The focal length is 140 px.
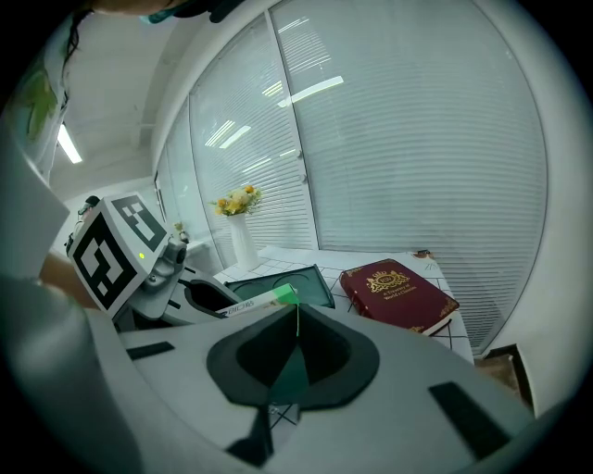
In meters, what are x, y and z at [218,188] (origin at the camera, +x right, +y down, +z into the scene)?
(-0.597, -0.355, 0.948)

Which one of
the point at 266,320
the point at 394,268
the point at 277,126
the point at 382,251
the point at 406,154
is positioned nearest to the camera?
the point at 266,320

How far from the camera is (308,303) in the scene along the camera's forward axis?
239 mm

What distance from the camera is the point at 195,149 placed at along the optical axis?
39.18 inches

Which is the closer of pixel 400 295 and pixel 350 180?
pixel 400 295

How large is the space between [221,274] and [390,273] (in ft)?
2.032

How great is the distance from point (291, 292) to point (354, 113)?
61.8 cm

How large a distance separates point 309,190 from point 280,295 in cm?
51.7

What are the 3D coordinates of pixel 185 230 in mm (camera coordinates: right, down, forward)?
(-1580, -74, 1680)

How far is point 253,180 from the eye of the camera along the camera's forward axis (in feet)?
2.420

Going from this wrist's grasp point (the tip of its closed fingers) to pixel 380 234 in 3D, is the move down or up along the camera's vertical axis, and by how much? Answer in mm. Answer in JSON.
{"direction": "up", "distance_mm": 55}

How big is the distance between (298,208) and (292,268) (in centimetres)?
27.7

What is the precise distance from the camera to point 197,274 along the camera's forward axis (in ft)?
0.499

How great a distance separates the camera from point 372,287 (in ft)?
0.873

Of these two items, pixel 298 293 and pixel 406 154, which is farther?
pixel 406 154

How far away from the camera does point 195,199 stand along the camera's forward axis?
121.1cm

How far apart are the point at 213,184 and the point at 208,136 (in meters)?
0.395

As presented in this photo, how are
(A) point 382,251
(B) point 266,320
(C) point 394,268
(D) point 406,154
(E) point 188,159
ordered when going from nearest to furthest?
(B) point 266,320 → (C) point 394,268 → (D) point 406,154 → (A) point 382,251 → (E) point 188,159

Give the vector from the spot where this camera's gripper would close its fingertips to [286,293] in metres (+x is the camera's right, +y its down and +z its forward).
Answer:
(-0.005, 0.013, 0.044)

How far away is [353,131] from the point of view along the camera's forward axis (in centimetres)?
43.3

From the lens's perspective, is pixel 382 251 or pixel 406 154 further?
pixel 382 251

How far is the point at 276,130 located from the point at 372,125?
422 millimetres

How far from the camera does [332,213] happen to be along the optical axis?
22.90 inches

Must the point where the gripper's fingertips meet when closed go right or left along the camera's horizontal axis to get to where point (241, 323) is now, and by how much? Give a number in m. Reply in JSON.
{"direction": "left", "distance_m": 0.026}

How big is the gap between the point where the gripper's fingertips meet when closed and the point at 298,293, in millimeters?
179

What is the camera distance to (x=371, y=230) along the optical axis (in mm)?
518

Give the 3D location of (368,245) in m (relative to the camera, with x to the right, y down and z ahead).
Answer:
(0.292, 0.043, 0.540)
